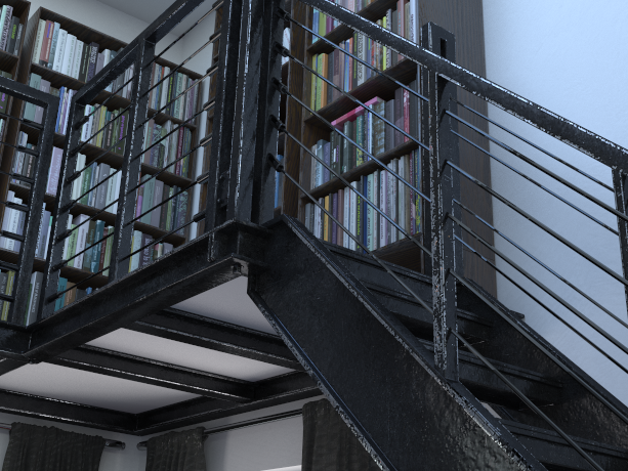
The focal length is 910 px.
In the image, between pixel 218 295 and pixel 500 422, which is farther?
pixel 218 295

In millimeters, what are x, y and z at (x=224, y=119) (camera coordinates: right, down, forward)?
(-215, -280, 2173)

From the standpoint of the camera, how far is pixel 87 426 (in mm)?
3798

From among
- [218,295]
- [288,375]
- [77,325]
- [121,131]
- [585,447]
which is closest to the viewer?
[585,447]

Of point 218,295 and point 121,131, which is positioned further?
point 121,131

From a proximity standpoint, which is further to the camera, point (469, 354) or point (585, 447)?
point (469, 354)

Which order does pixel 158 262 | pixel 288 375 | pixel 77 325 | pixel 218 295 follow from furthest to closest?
1. pixel 288 375
2. pixel 77 325
3. pixel 218 295
4. pixel 158 262

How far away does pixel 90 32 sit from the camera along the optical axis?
13.4ft

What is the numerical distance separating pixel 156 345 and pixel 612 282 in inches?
54.2

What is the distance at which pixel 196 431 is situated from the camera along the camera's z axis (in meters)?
3.45

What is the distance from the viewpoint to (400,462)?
1513mm

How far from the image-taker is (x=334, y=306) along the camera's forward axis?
1761mm

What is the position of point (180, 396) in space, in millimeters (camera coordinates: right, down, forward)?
(-523, 633, 3543)

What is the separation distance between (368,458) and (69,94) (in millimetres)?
2183

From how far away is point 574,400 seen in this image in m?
1.96

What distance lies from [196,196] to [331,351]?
8.36 ft

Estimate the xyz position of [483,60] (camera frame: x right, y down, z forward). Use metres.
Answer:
(0.53, -0.55, 2.87)

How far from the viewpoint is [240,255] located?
193cm

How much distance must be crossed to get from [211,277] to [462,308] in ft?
2.13

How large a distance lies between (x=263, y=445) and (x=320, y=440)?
0.46 metres

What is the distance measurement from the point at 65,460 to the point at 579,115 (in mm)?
2386

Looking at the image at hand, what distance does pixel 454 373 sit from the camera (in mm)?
1486

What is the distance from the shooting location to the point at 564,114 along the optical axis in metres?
2.58
